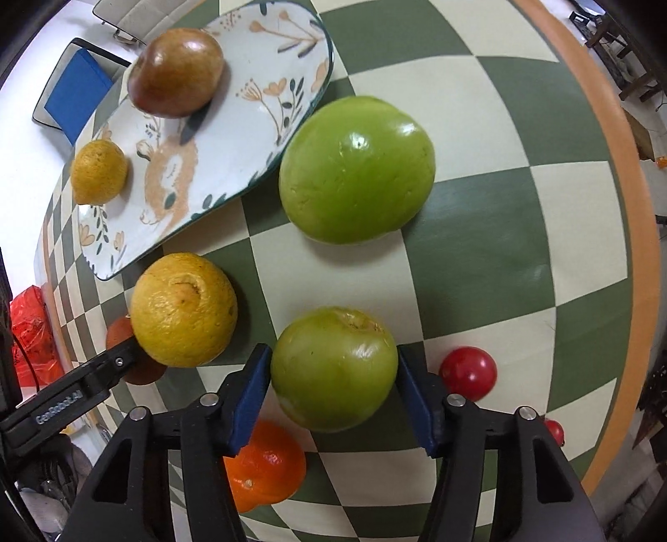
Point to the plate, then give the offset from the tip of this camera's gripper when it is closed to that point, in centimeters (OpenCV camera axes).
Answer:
[234,125], offset (-5.8, -12.8, -0.7)

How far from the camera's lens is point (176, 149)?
0.449 ft

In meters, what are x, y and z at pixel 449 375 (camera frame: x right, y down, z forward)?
(0.055, 0.044, 0.105)

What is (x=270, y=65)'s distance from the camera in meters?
0.110

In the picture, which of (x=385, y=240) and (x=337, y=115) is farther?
(x=385, y=240)

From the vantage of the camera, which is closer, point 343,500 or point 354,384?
point 354,384

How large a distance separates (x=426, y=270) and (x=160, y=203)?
0.175 metres

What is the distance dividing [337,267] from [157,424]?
10.6cm

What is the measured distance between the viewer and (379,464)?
0.463 feet

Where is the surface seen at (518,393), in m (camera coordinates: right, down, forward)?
(0.110, 0.065, 0.111)

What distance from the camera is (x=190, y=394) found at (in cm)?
17.7

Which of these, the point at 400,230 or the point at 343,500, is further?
the point at 343,500

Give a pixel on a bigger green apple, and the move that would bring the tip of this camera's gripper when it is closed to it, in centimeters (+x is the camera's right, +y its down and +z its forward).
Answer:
(357, 169), offset (0.7, -7.2, -5.4)

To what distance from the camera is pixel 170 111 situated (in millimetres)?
107

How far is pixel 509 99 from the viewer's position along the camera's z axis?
0.287 feet

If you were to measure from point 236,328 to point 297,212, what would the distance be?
9.4cm

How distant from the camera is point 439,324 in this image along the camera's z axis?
119mm

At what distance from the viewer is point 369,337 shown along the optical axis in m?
0.093

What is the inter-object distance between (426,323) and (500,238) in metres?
0.057

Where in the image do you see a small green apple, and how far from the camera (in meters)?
(334,369), 0.087 meters

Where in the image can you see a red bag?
[29, 334]
